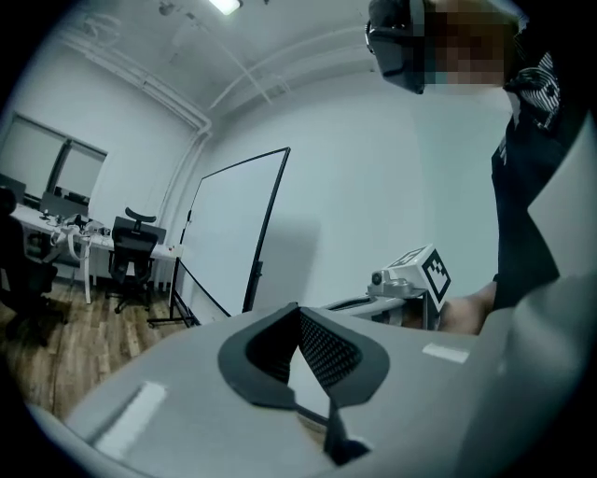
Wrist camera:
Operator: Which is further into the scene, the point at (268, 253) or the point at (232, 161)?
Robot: point at (232, 161)
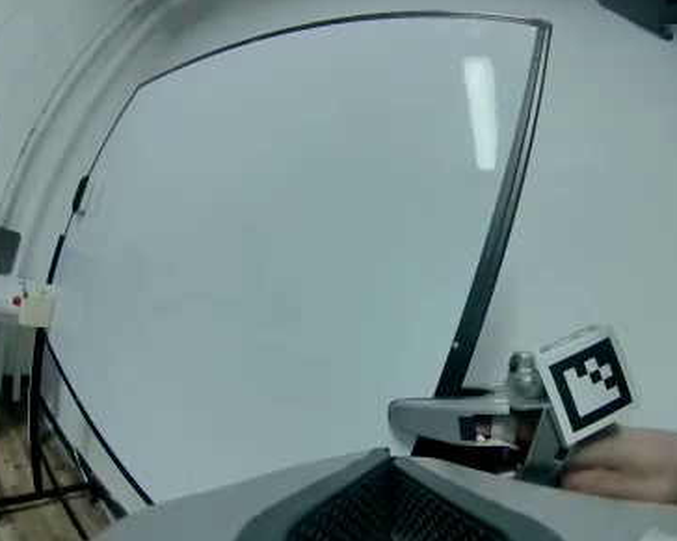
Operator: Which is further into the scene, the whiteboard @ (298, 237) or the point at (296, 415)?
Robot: whiteboard @ (298, 237)
